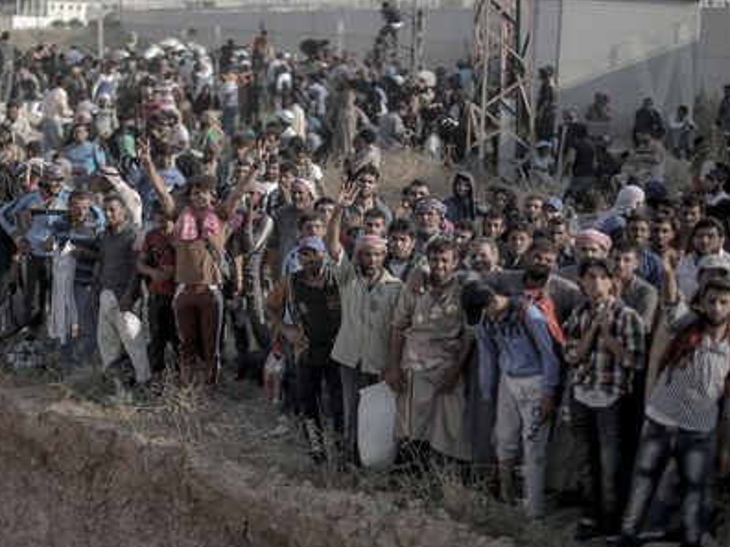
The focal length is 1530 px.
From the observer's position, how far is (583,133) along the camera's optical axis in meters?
17.4

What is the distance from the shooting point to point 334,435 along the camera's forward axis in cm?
1003

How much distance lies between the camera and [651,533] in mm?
8317

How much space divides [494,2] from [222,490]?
1070 centimetres

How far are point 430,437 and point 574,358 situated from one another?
4.52ft

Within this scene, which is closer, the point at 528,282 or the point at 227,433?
the point at 528,282

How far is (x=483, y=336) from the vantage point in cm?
897

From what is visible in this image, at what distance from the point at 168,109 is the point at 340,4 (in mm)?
34539

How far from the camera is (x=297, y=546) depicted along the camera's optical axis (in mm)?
9554

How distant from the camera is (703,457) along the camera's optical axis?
809 cm

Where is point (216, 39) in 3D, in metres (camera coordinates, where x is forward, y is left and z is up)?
(47.36, 4.59, 7.25)

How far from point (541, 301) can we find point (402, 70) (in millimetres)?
18918

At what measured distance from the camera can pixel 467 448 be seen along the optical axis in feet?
30.4

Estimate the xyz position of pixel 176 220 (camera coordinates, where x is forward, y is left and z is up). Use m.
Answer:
(11.18, 1.38, 0.39)

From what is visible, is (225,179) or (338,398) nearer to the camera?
(338,398)

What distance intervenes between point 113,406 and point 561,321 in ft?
12.9

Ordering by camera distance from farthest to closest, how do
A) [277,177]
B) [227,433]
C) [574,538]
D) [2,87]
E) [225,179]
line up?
[2,87] > [225,179] > [277,177] > [227,433] > [574,538]

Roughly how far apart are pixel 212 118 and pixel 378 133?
4098 millimetres

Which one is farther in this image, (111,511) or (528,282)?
(111,511)

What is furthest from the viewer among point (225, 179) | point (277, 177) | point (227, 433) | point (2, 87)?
point (2, 87)

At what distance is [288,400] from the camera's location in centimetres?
1081

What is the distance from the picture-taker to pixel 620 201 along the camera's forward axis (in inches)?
467

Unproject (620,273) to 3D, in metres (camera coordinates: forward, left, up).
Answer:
(8.57, -1.41, 0.00)
